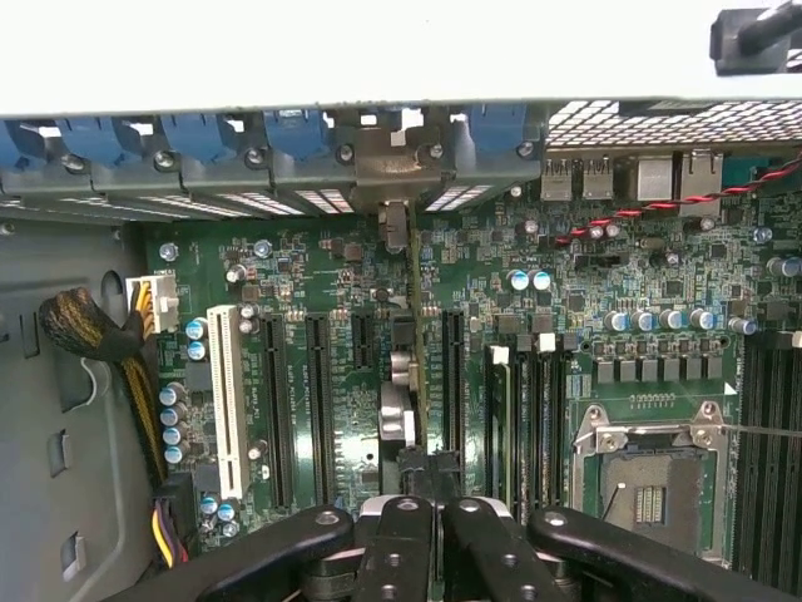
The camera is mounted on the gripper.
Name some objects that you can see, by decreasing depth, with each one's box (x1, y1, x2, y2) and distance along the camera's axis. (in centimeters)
black memory slot: [733, 339, 802, 596], 24.2 cm
black memory slot: [484, 346, 499, 498], 23.1 cm
green computer motherboard: [148, 188, 802, 566], 23.1 cm
black PCIe slot: [261, 314, 294, 507], 22.9 cm
black memory slot: [528, 352, 544, 508], 22.7 cm
black memory slot: [510, 352, 530, 522], 22.6 cm
black memory slot: [549, 354, 566, 505], 22.6 cm
black PCIe slot: [351, 312, 375, 370], 22.3 cm
black PCIe slot: [306, 314, 336, 504], 22.3 cm
black PCIe slot: [442, 311, 465, 452], 22.0 cm
white PCI slot: [207, 305, 249, 499], 21.2 cm
white power connector: [125, 275, 179, 334], 20.6 cm
black power cable bundle: [39, 283, 167, 488], 15.4 cm
blue plastic slot latch: [466, 104, 526, 154], 10.1 cm
blue plastic slot latch: [160, 114, 238, 164], 9.9 cm
blue plastic slot latch: [263, 110, 331, 161], 9.9 cm
blue plastic slot latch: [56, 117, 143, 167], 9.8 cm

